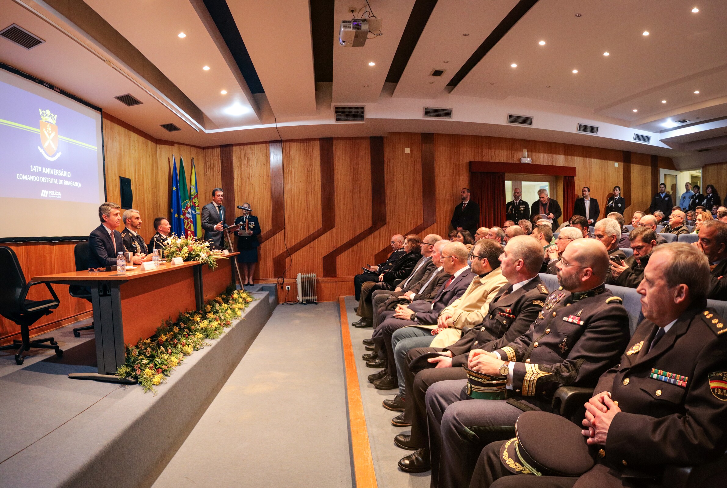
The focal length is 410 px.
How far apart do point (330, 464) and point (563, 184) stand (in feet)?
27.5

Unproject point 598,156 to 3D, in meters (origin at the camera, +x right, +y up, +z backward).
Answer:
(5.36, 2.00, -9.27)

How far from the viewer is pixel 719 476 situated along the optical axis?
1053mm

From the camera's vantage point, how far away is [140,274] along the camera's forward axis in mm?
2783

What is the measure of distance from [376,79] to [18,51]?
13.1 ft

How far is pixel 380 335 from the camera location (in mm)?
3432

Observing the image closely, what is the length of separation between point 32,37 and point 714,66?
340 inches

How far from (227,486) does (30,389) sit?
4.91 ft

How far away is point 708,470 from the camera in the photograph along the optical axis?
1062mm

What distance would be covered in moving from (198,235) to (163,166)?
4.49 feet

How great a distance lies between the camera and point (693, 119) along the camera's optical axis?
8609 mm

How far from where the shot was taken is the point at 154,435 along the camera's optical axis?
86.8 inches

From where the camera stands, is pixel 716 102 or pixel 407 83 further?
pixel 716 102

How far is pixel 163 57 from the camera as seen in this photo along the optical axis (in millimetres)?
4426

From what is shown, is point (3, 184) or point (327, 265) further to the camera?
point (327, 265)

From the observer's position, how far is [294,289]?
300 inches

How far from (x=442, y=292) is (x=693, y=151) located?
1078cm

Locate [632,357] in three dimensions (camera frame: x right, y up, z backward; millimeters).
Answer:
(897, -378, -1354)

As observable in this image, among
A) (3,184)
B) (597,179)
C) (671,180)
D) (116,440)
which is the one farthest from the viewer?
(671,180)

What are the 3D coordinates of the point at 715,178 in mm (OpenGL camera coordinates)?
(9275, 1733, -10703)

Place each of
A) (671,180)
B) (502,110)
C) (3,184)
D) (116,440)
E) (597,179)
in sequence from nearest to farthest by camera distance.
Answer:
(116,440)
(3,184)
(502,110)
(597,179)
(671,180)

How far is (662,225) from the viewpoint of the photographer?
7.77 m

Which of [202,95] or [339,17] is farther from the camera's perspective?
[202,95]
